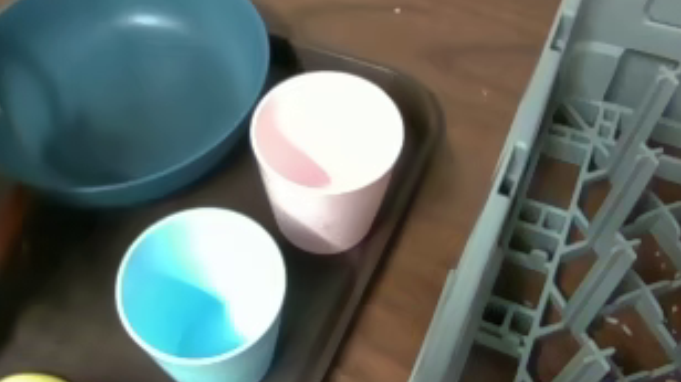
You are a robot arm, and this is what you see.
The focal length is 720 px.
I'm trying to tell which is farther from the camera, the spot at pixel <45, 87> or the spot at pixel <36, 283>. the spot at pixel <45, 87>
what's the real distance the spot at pixel <45, 87> to the spot at pixel <279, 358> 25.7 centimetres
Give me the depth of the spot at pixel <361, 208>. 36.9 centimetres
Find the distance between the spot at pixel <153, 51> and the camera. 50.1 centimetres
The spot at pixel <248, 213> is less than 24 centimetres from camera, true? no
